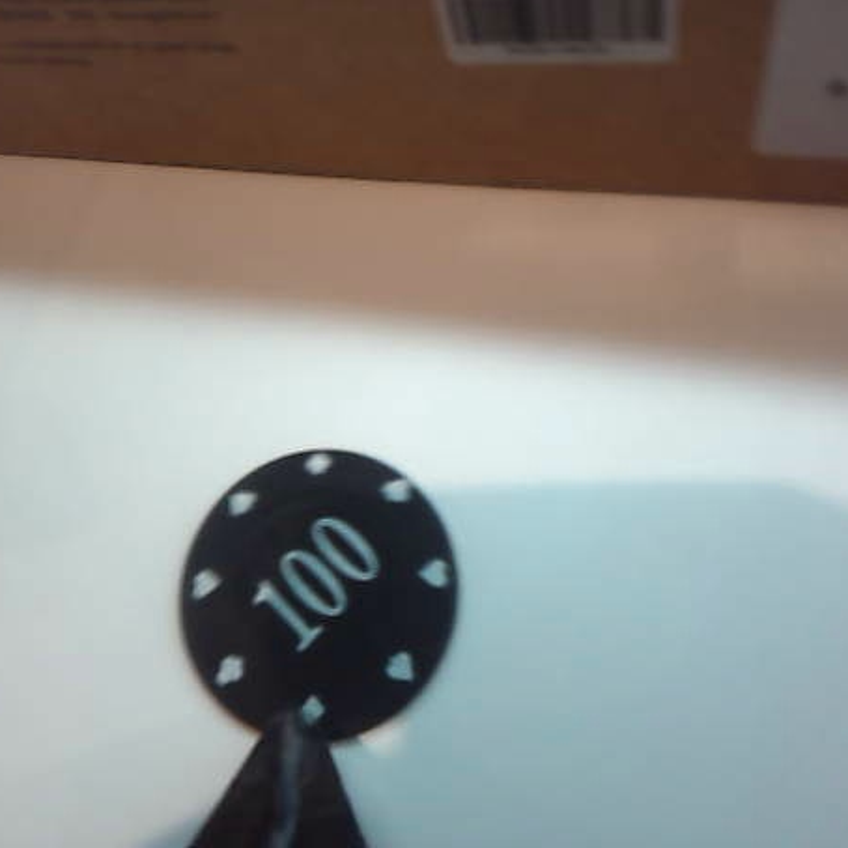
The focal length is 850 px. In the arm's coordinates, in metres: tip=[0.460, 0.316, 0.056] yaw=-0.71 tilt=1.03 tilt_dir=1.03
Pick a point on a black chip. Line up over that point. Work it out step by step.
Black chip: pixel (318, 591)
Where the gripper would land: (330, 737)
Error right in the picture ≈ -0.002 m
Error up in the picture ≈ 0.017 m
Picture right, in the arm's axes = (cos(yaw), sin(yaw)) = (cos(-0.71), sin(-0.71)) = (0.758, -0.652)
Picture up, in the arm's axes = (-sin(yaw), cos(yaw)) = (0.652, 0.758)
Move = error right × picture right + error up × picture up = -0.002 × (0.758, -0.652) + 0.017 × (0.652, 0.758) = (0.010, 0.014) m
Goal = tip + move = (0.460, 0.316) + (0.010, 0.014) = (0.470, 0.330) m
Length of the move = √(0.010² + 0.014²) = 0.017 m
Lined up before moving (within 0.02 m)? 0.017 < 0.02, so yes
